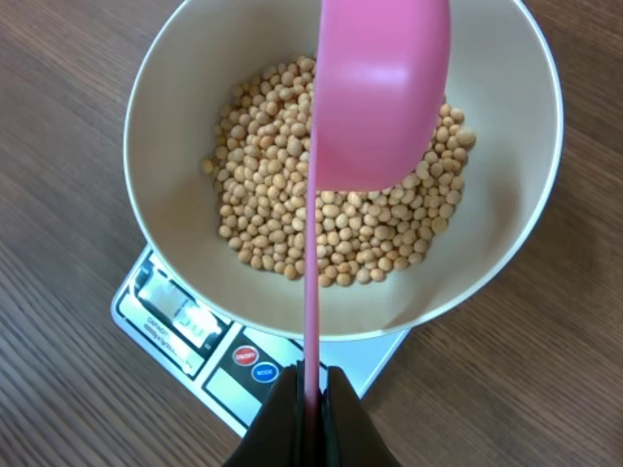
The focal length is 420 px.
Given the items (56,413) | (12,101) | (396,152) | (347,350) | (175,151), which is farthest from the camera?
(12,101)

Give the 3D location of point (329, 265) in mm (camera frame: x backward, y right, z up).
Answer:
(-206, 9, -15)

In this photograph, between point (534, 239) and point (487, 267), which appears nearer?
point (487, 267)

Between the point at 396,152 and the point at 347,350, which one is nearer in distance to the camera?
the point at 396,152

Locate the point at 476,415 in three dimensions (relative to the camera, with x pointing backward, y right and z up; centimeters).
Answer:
(-22.4, 8.9, -9.8)

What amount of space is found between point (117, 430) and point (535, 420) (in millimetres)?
240

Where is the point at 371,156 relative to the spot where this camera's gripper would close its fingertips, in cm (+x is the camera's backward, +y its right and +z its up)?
(-1.3, 1.5, 5.4)

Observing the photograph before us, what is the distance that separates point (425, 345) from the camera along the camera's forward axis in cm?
23.5

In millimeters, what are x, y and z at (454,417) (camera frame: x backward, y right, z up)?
(-226, 77, -99)

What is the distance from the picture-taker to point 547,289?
0.23 meters

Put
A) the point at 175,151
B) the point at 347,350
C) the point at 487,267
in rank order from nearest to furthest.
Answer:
the point at 487,267, the point at 175,151, the point at 347,350

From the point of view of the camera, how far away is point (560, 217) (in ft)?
0.77

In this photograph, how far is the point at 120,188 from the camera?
0.942 ft

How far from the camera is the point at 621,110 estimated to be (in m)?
0.24

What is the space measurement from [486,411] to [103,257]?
0.25 m

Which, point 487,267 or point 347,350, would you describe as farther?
point 347,350

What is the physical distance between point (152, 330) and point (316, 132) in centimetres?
19.1

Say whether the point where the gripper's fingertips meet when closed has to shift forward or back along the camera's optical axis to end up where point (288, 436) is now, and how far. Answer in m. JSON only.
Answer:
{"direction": "back", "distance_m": 0.032}

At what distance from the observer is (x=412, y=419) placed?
0.23 meters

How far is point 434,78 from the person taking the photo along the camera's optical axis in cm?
9.9

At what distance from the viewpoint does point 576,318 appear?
0.22 m

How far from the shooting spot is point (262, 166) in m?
0.21

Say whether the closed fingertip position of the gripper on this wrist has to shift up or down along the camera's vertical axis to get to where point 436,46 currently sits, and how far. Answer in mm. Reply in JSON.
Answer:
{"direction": "up", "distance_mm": 78}

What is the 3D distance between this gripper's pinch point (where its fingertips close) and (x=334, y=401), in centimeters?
2.2

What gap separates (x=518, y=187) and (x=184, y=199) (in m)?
0.14

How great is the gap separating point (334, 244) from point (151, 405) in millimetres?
157

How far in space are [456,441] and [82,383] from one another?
0.746 feet
